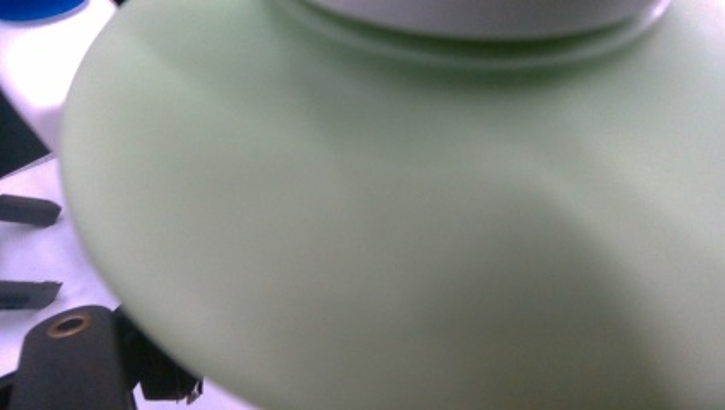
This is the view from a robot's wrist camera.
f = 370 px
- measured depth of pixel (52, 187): 359 mm
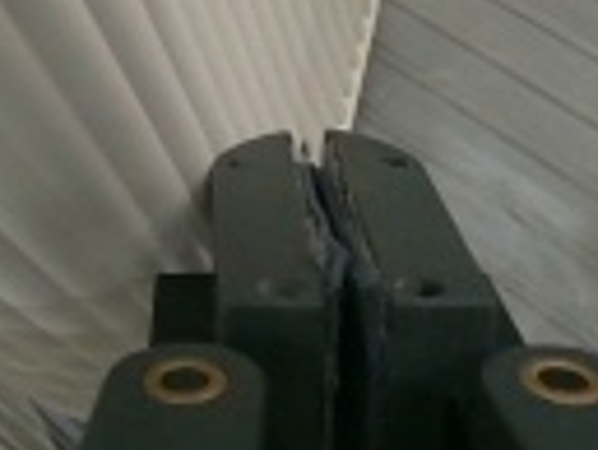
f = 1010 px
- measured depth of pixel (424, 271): 82 mm
